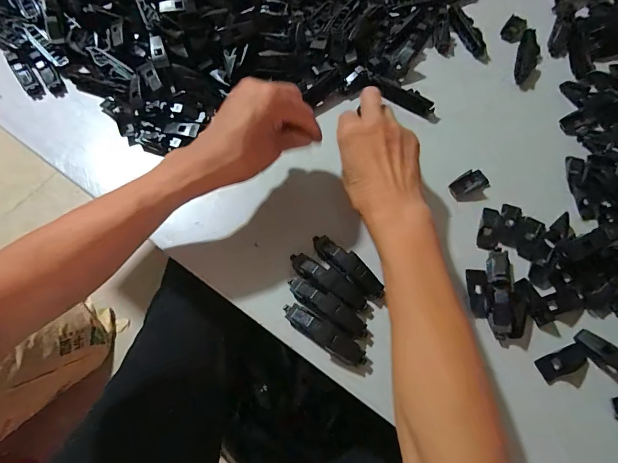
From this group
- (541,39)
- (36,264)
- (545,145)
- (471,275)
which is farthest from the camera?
(541,39)

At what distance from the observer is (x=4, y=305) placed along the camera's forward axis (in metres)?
0.281

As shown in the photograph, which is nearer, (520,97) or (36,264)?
(36,264)

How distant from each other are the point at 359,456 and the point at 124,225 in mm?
370

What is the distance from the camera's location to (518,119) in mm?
427

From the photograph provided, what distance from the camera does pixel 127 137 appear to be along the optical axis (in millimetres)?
423

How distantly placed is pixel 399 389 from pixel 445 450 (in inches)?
1.69

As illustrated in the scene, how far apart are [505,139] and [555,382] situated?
0.812 feet

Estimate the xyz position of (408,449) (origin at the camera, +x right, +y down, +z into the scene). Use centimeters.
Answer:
(6.4, 13.9, 24.4)

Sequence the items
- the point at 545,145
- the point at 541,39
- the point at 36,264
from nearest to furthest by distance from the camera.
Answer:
the point at 36,264, the point at 545,145, the point at 541,39

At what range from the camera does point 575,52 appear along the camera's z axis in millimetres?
456

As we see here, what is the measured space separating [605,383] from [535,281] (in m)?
0.095

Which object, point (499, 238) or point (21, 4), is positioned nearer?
point (499, 238)

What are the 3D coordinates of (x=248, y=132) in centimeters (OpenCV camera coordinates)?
(-4.7, -7.7, 29.7)

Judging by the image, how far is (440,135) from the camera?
0.421 metres

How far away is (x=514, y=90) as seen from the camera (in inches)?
17.41

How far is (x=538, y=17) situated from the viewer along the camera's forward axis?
0.481 metres

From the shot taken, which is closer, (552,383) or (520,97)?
(552,383)

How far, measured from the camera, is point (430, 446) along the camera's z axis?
234mm

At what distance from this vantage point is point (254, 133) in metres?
0.300

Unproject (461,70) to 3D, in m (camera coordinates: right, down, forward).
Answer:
(0.181, -0.192, 0.456)

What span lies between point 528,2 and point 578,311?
399mm

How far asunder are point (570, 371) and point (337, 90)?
1.169 feet
